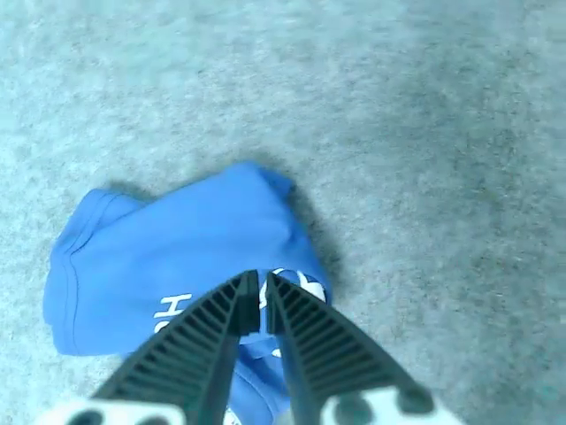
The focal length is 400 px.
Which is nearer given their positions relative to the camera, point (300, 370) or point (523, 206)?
point (300, 370)

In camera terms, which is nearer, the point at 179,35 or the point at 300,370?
the point at 300,370

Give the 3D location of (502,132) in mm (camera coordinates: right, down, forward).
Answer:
(141, -51, 256)

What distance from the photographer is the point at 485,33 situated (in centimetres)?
25.6

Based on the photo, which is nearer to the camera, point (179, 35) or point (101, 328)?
point (101, 328)

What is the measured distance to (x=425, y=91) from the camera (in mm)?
260

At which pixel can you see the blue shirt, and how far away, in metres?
(178, 257), 0.243 metres

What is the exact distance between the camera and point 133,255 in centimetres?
25.0

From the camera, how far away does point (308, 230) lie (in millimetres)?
271

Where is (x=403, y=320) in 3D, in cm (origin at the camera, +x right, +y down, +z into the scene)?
(8.1, 7.2, 26.6)

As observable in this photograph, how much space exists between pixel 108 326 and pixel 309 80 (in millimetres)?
202

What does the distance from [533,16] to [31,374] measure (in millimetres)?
426

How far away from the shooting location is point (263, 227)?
235 mm

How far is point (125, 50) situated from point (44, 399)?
0.262m

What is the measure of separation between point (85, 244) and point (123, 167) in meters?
0.061

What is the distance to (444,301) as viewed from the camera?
26.2cm

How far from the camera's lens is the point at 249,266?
0.761 ft

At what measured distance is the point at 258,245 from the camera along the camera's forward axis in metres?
0.233
